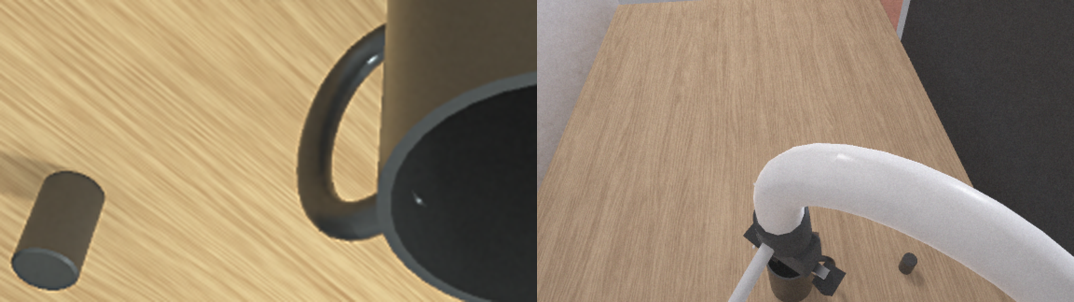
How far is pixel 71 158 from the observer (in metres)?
0.368

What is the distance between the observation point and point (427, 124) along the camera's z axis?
17.6cm

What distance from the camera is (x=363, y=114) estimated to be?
331mm

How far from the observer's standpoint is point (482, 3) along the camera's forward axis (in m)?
0.184

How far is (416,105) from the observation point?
0.592 feet

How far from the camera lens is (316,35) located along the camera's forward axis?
1.011 ft

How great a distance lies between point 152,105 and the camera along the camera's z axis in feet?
1.120

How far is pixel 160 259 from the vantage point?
0.408 meters
